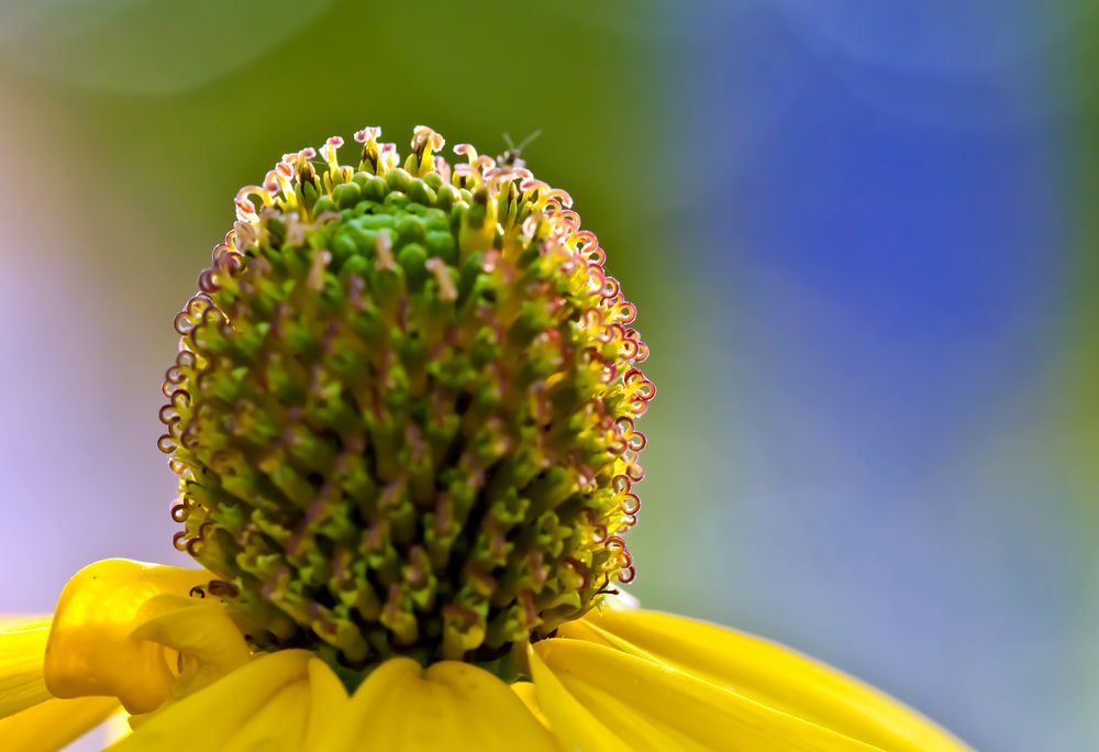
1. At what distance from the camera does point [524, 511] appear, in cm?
About 7 centimeters.
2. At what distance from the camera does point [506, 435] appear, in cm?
About 7 centimeters.
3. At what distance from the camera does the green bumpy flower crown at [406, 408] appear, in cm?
About 7 centimeters.
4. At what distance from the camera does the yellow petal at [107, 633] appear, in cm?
About 7 centimeters.
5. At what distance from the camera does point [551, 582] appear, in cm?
About 7 centimeters.
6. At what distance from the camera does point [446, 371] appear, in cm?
About 7 centimeters.
